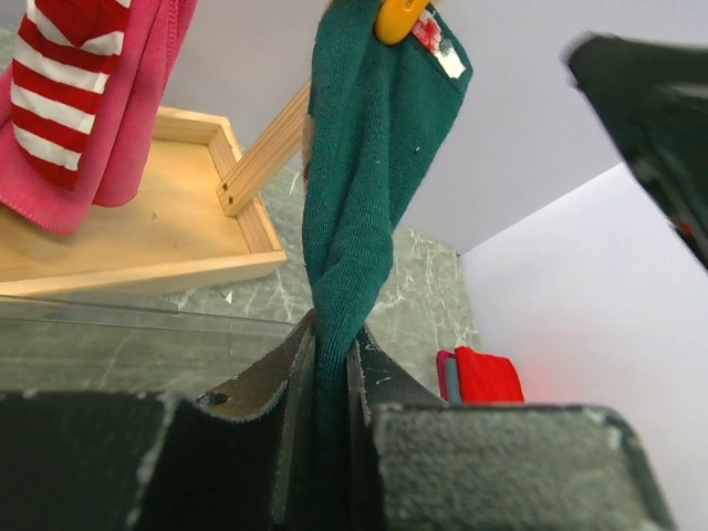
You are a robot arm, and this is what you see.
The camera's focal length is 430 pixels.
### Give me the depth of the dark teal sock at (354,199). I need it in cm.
approximately 13.3cm

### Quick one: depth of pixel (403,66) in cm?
approximately 16.0cm

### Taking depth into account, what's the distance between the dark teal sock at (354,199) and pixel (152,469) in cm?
approximately 10.6cm

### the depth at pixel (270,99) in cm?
approximately 65.7cm

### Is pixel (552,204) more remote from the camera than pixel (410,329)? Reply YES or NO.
YES

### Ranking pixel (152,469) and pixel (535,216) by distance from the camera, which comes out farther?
pixel (535,216)

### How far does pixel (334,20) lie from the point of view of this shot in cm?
approximately 15.0cm

